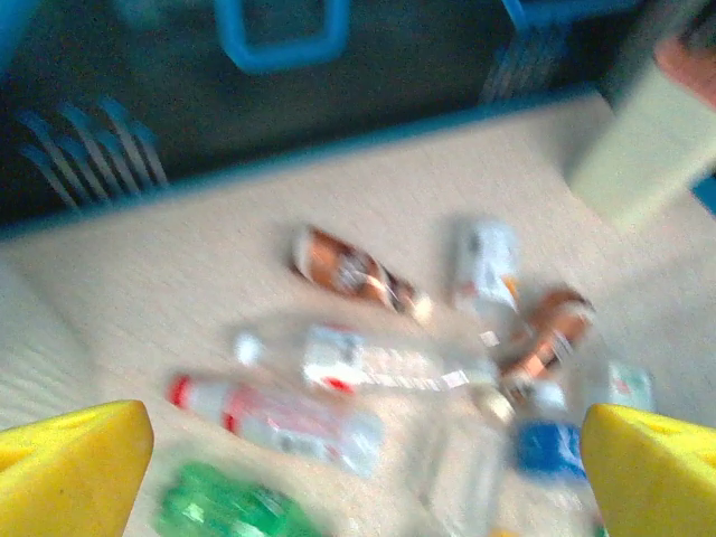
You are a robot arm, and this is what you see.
Does the point at (115, 506) or the point at (335, 292) sit farther from the camera?
point at (335, 292)
Measure how far the point at (335, 292) and the point at (470, 284) are from each other. [centimetres] Just the number.
15.4
How far back from the lens is the point at (552, 116) (centimetres)? Just the number.
70.8
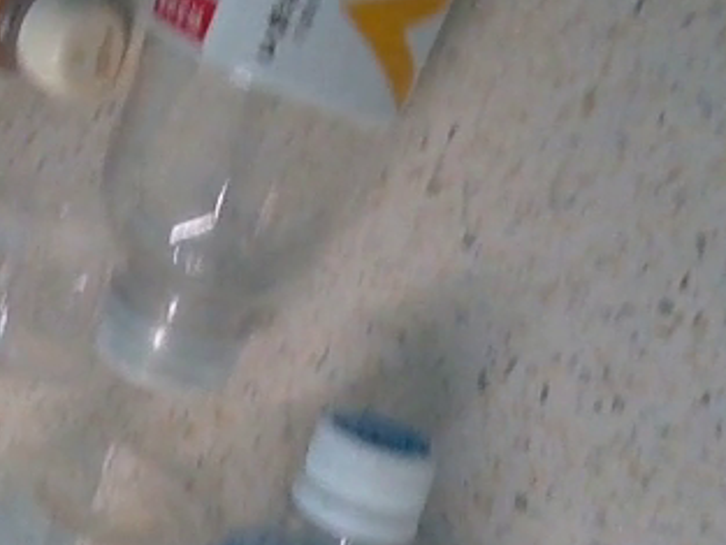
Does the point at (298, 402) or the point at (599, 193) sit farther from the camera?
point at (298, 402)
Measure how far the point at (298, 402) and the point at (520, 258) are from each other. [centimetres] Just the number.
7.7
How far back from the lens is the point at (683, 304) (centimetres)? Just the number.
21.2
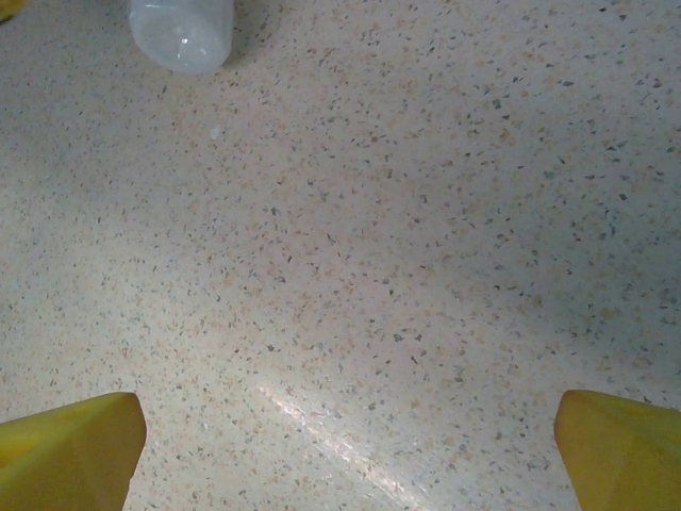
Does the point at (437, 282) or the point at (158, 291) sit farther from the camera?
point at (158, 291)
Measure how far the point at (512, 299) and the point at (158, 291) are from each other. [centimetres] Just the number.
20.9
How far back from the lens is the point at (120, 374) (centimetres)? Just the number.
26.9
